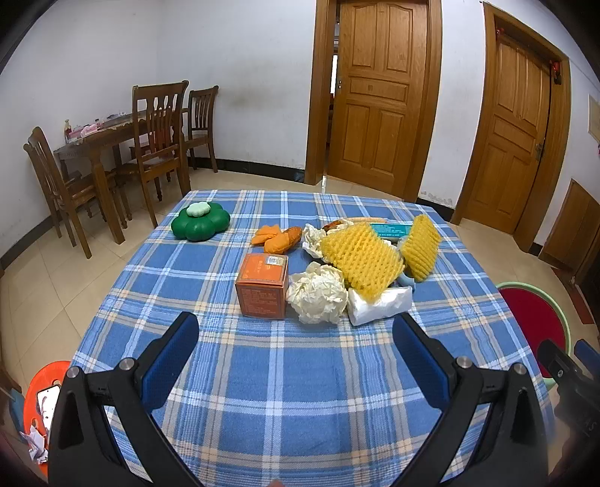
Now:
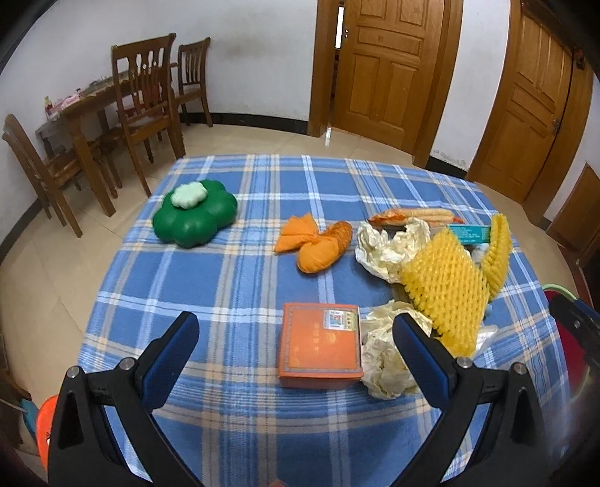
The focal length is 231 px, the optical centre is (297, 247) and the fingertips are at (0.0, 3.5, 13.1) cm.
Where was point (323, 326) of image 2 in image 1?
[264, 262]
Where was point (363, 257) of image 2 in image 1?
[307, 246]
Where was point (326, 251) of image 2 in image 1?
[281, 240]
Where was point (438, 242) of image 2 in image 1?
[352, 229]
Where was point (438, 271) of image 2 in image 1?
[349, 244]
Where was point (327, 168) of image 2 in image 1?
[298, 199]
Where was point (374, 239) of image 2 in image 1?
[313, 233]
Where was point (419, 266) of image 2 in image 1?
[333, 240]
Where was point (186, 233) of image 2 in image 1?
[195, 231]
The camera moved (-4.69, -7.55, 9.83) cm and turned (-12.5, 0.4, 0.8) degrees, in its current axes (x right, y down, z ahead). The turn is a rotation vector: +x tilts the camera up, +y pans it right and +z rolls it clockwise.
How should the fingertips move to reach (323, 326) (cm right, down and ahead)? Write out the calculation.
Match in image 1: (264, 262)
Lens distortion: small
Corrected for the turn = (264, 262) rotated by (12.5, -0.4, -0.8) degrees = (262, 212)
Shift in y = 212 - 326 = -114 px
Pixels from centre = 212 - 247 = -35 px
Depth = (focal length * move down - pixels from centre * move ahead) / shift = (231 * (-7.55) - (-35) * 9.83) / (-114) = (-1744.05 - (-344.05)) / (-114) = -1400 / (-114) = 12.3 cm
Right of the camera ≈ 1.5 cm
Down from the camera ≈ 4.4 cm
Offset = (right, down, depth) - fingertips = (1.5, 4.4, 12.3) - (0.0, 3.5, 13.1) = (1.5, 0.9, -0.8) cm
Would the fingertips close on that exact spot? yes
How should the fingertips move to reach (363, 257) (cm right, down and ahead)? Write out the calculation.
Match in image 1: (307, 246)
Lens distortion: small
Corrected for the turn = (307, 246) rotated by (12.5, -0.4, -0.8) degrees = (305, 195)
Shift in y = 195 - 257 = -62 px
Pixels from centre = 195 - 247 = -52 px
Depth = (focal length * move down - pixels from centre * move ahead) / shift = (231 * (-7.55) - (-52) * 9.83) / (-62) = (-1744.05 - (-511.16)) / (-62) = -1232.89 / (-62) = 19.9 cm
Right of the camera ≈ 5.9 cm
Down from the camera ≈ 0.8 cm
Offset = (right, down, depth) - fingertips = (5.9, 0.8, 19.9) - (0.0, 3.5, 13.1) = (5.9, -2.7, 6.8) cm
Would the fingertips close on that exact spot? no
